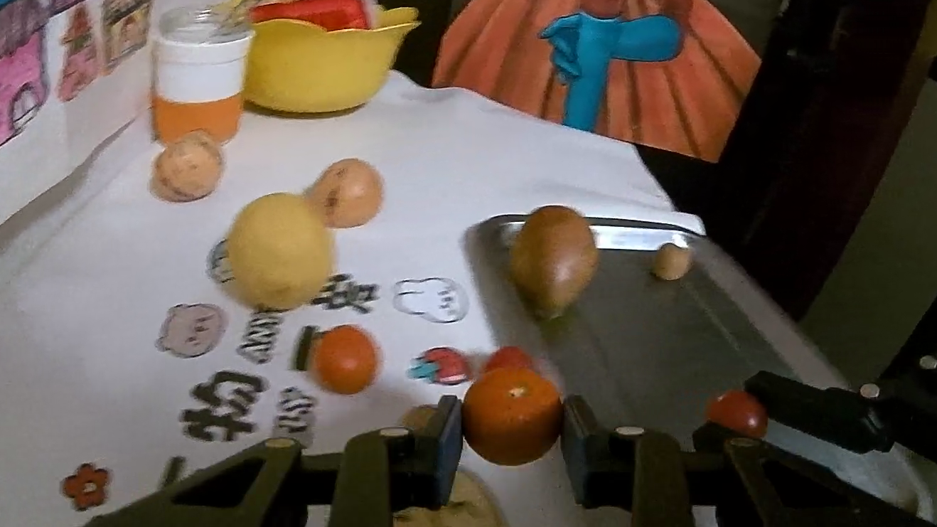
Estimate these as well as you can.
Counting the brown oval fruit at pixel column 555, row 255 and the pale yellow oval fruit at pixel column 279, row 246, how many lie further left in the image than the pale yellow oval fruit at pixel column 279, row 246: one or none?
None.
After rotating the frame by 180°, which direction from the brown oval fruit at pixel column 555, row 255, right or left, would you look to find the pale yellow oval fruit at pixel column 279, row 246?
Right.
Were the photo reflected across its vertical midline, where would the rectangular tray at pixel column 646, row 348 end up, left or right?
Left.
